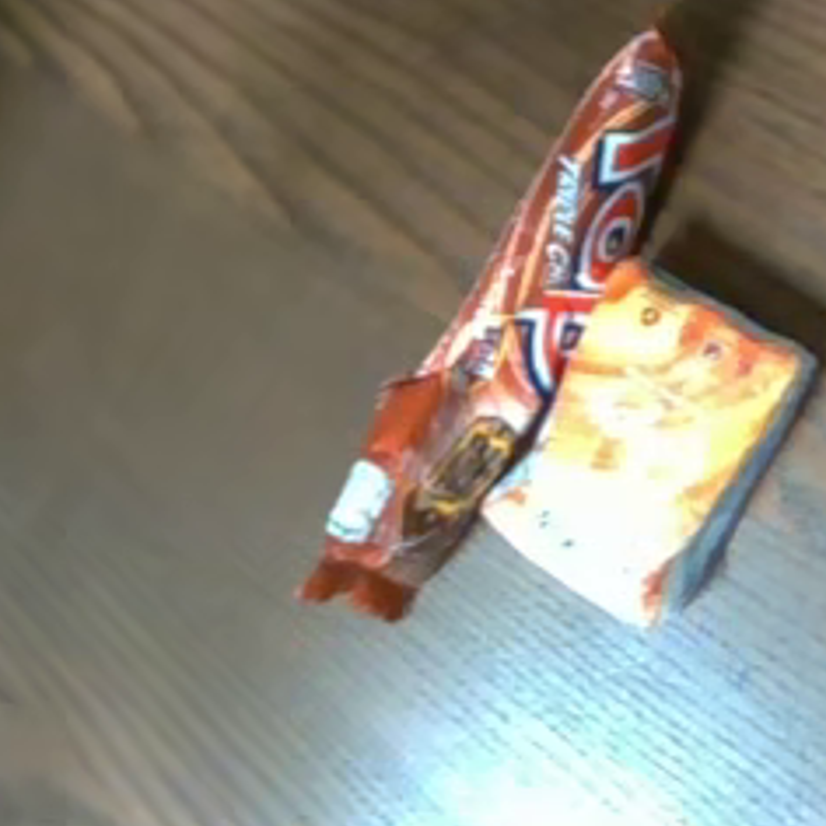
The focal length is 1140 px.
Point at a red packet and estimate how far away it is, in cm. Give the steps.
Pixel: (456, 411)
Edge pixels: (334, 596), (681, 75)
Size in pixels = √((681 - 334)² + (596 - 75)²) = 626 px
Actual size ≈ 15.4 cm
Depth = focal length × actual size / size in pixels = 1140 × 15.4 / 626 = 28.0 cm
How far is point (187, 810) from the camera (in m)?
0.335
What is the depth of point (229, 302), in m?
0.358
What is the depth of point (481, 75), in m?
0.331
